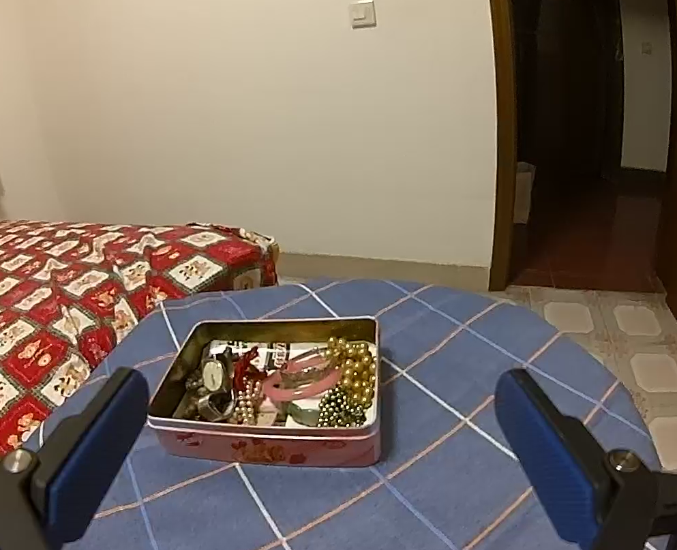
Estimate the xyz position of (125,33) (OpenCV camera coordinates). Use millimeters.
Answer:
(-962, -1096, 1485)

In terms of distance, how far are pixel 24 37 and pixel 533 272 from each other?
3.00 m

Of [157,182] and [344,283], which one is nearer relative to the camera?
[344,283]

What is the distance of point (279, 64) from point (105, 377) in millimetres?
1341

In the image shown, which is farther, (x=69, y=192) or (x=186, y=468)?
(x=69, y=192)

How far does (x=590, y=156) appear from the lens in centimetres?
256.9

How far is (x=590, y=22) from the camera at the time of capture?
2095mm

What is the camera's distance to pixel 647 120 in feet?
7.55

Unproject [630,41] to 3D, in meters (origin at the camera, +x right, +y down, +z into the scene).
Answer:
(2.103, -1.597, 2.067)

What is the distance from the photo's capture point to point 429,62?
1.26 meters

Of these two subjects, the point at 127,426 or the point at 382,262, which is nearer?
the point at 127,426

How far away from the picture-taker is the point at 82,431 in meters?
0.07

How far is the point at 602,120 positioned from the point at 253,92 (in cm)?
246.0

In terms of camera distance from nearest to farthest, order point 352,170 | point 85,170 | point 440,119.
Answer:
point 440,119 < point 352,170 < point 85,170

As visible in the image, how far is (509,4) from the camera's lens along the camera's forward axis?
1.08 m

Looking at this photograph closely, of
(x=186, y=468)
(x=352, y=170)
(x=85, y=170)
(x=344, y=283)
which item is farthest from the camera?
(x=85, y=170)

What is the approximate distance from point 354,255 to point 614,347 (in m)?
1.08

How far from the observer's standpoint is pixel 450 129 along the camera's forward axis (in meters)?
1.35

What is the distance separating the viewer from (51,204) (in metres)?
2.08

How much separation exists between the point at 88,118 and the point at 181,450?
2.07 meters

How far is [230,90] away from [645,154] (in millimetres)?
2925

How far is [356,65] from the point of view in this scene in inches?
52.45

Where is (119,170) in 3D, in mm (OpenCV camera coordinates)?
(-1106, -524, 1859)
